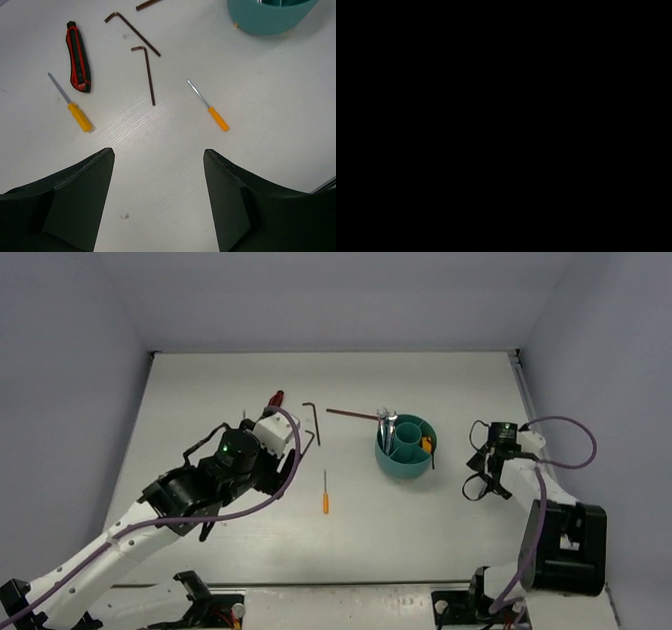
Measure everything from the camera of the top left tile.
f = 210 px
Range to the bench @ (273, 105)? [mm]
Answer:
I'd say 362 millimeters.
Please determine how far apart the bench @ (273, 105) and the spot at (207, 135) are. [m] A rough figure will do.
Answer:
Somewhere around 0.13 meters.
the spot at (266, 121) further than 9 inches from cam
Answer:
yes
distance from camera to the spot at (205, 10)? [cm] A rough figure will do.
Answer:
About 40 centimeters from the camera.
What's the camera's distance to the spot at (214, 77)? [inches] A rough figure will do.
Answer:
15 inches or so.
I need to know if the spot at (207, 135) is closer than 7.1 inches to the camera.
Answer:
no
